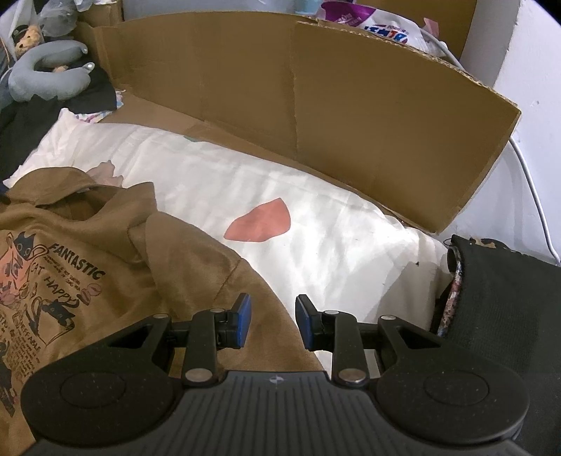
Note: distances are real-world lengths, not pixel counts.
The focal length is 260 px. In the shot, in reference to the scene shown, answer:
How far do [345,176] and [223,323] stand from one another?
29.0cm

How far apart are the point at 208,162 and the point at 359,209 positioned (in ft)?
0.712

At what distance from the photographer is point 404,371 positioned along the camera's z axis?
0.180ft

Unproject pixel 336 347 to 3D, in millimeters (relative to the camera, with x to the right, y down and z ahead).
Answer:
(15, 31, 70)

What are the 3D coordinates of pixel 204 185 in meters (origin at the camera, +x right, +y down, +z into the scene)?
(-0.102, -0.071, 0.328)

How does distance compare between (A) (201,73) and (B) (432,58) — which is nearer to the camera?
(B) (432,58)

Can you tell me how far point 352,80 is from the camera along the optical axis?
0.776 ft

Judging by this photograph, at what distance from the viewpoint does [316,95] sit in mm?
279

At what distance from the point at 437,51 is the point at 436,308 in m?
0.286

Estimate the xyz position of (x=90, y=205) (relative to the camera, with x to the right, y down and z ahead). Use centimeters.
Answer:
(-22.9, -4.0, 25.3)

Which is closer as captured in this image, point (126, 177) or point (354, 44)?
point (354, 44)

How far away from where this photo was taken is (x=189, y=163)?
1.151 ft

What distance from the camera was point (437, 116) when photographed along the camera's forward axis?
206 mm

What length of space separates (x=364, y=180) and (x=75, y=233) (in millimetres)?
355

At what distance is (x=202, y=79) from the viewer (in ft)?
1.237

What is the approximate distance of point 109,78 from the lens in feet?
1.711

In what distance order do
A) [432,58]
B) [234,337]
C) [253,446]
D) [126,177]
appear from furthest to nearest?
[126,177] → [432,58] → [234,337] → [253,446]

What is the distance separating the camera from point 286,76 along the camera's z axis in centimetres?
28.7

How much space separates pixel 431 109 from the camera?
20.5 cm

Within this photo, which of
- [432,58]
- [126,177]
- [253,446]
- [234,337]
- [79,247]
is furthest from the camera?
[126,177]

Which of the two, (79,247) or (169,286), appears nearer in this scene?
(169,286)

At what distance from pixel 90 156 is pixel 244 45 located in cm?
32.1

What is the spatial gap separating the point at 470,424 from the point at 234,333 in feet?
0.272
